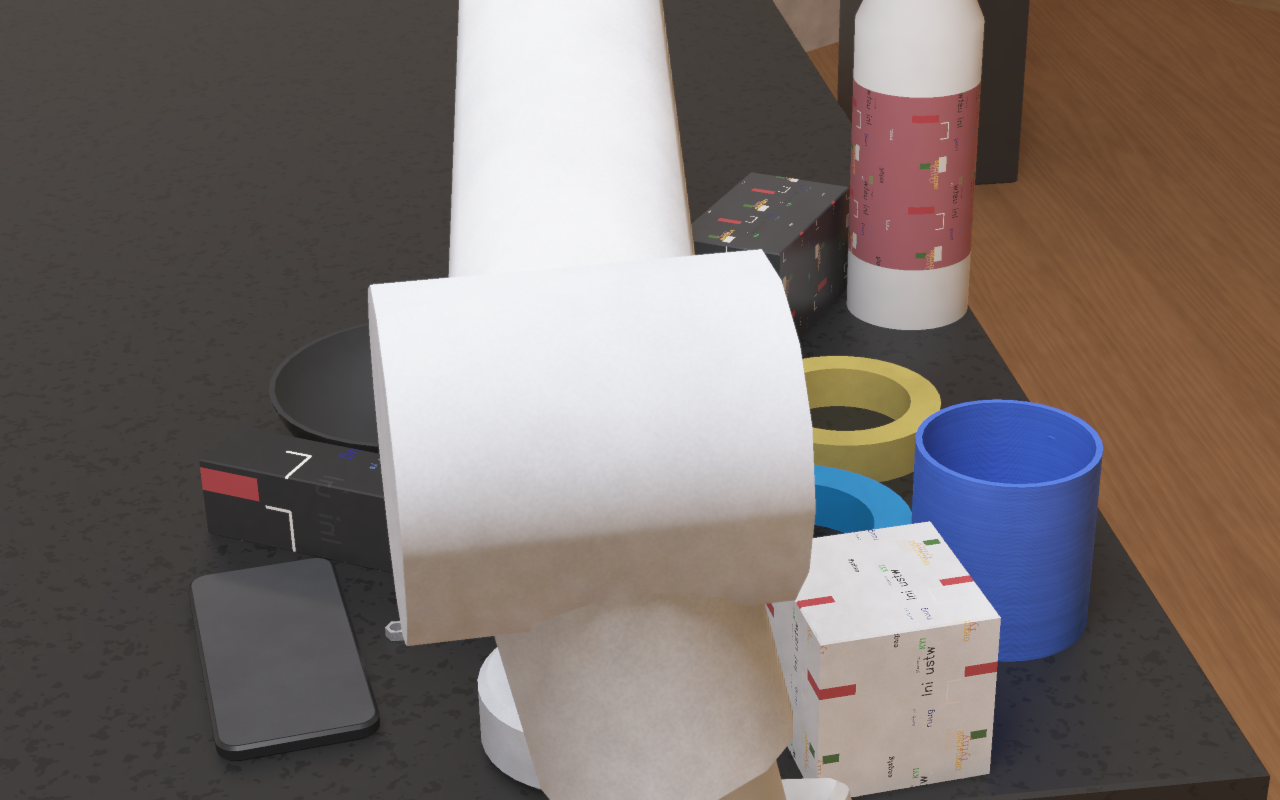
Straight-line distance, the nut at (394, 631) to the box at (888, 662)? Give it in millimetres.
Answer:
258 millimetres
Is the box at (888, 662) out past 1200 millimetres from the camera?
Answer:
no
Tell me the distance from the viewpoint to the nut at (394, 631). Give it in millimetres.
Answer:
1000 millimetres
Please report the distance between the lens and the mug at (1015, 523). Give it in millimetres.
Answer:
944 millimetres
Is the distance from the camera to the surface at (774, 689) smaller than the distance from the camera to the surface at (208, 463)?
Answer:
yes
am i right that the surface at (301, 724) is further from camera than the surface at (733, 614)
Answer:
yes
